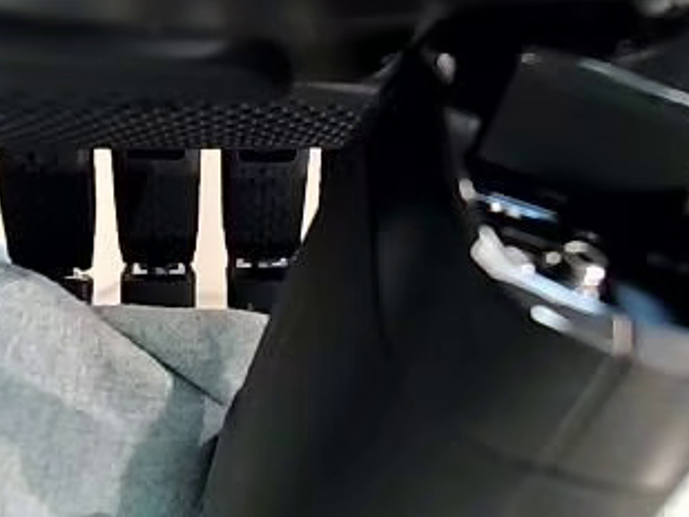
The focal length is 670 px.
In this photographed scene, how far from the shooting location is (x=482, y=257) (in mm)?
68

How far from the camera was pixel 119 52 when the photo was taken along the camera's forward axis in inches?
2.31

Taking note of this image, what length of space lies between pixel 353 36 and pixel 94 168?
0.215ft

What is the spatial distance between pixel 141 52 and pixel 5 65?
0.013 m

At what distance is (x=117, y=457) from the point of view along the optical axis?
0.096 meters

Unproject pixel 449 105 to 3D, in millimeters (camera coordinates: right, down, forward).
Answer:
(11, -16, 72)

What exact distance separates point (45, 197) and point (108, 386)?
3.2 cm

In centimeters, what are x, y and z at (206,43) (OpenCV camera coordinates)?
(-1.3, -2.0, 6.1)

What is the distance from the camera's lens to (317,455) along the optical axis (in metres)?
0.082

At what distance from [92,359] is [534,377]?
2.50 inches

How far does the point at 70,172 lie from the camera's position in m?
0.102

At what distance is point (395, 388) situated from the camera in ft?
0.247

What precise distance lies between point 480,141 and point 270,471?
4.9 centimetres

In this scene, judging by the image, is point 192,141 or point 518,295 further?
point 192,141

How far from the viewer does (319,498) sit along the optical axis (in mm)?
83

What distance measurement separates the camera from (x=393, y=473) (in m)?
0.077

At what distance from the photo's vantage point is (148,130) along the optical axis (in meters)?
0.086

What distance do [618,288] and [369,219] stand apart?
0.025 m

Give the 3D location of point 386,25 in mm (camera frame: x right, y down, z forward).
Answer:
(4, -22, 64)
